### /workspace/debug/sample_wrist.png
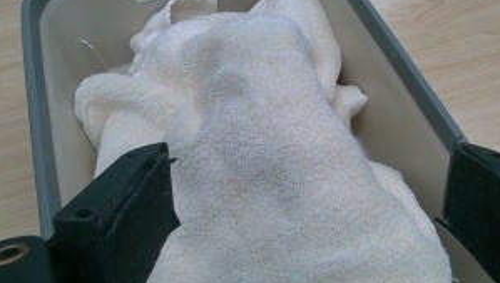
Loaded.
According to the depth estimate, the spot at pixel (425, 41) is 31.5 centimeters from the camera.
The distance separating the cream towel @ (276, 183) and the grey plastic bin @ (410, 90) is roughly 10.0 centimeters.
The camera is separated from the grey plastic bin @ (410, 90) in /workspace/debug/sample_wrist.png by 19.6 centimeters.
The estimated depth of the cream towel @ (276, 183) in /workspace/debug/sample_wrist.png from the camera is 15.3 centimeters.
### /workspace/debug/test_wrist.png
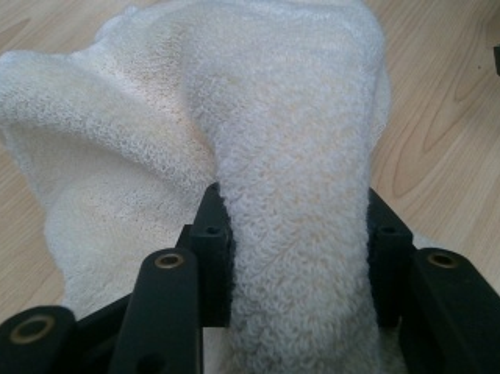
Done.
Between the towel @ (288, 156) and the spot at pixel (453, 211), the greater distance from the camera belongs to the spot at pixel (453, 211).
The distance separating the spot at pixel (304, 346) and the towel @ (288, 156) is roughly 4.2 centimeters.
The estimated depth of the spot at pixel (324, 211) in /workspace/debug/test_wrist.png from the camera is 7.6 centimeters.
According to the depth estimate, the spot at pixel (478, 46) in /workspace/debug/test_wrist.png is 25.0 centimeters from the camera.
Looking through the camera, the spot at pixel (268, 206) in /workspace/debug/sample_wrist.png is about 15.3 centimeters away.
